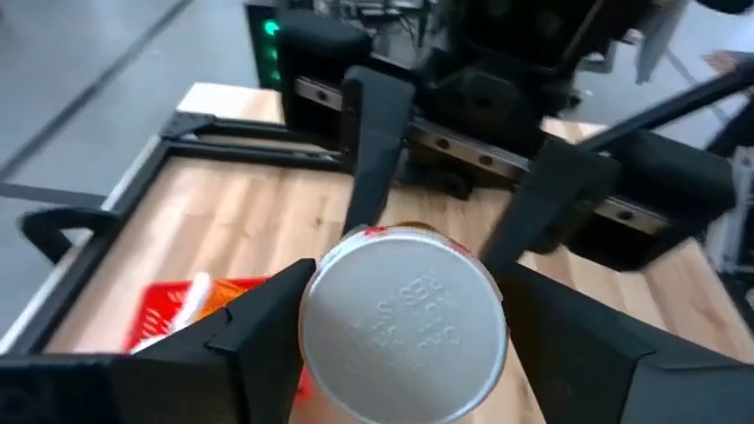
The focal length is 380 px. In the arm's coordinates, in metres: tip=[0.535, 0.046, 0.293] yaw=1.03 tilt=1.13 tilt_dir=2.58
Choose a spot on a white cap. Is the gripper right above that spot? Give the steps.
White cap: pixel (402, 318)
Where the gripper would land: below the image
Gap right in the image ≈ -0.005 m
Gap up in the image ≈ -0.022 m, after correcting for the viewing angle (in raw pixels, the point is above the landing spot)
Image right, in the arm's axes = (cos(yaw), sin(yaw)) = (cos(1.03), sin(1.03)) = (0.515, 0.857)
Image up, in the arm's axes = (-sin(yaw), cos(yaw)) = (-0.857, 0.515)
Move = gap right · image right + gap up · image up = -0.005 · (0.515, 0.857) + (-0.022) · (-0.857, 0.515) = (0.016, -0.016) m
Target = tip + move = (0.535, 0.046) + (0.016, -0.016) = (0.551, 0.030) m
Distance to move = √(0.016² + (-0.016)²) = 0.023 m
Lined up (within 0.02 m)? 0.023 ≥ 0.02, so no
